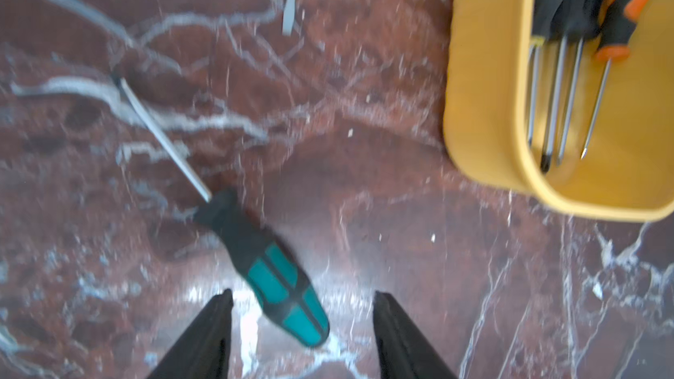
> If this photo were rotated 90 degrees counterclockwise, would the yellow plastic storage box at (604, 177) end up nearer the bottom or top?
top
> If you push the yellow plastic storage box at (604, 177) toward the centre of the photo, on which side of it are you, left or right?
right
